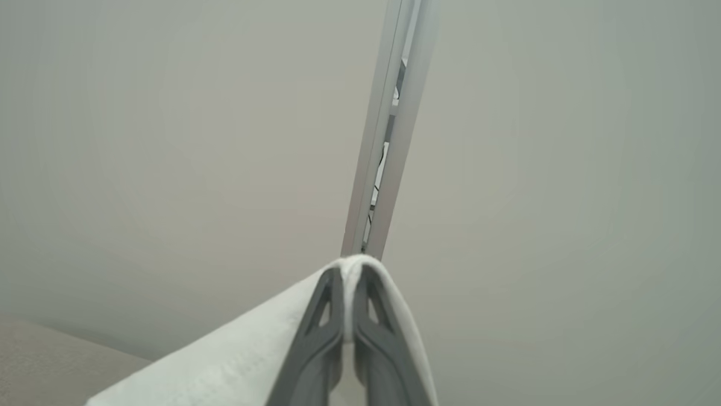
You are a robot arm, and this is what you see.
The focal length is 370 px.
Given point (522, 73) and point (504, 404), return the one closer to the camera.
=> point (522, 73)
How far is point (504, 404) from point (30, 286)?
=> 39.0 inches
What's nearer the camera in this picture, point (30, 286) or point (531, 99)?
=> point (531, 99)
quick q: point (98, 77) under 41 inches from the cam? Answer yes or no.
=> yes
Give an estimate of the distance between point (98, 77) and point (666, 65).
=> 34.7 inches
what depth is point (501, 104) at
=> 22.2 inches
Estimate the camera's range to point (666, 65).
=> 20.3 inches
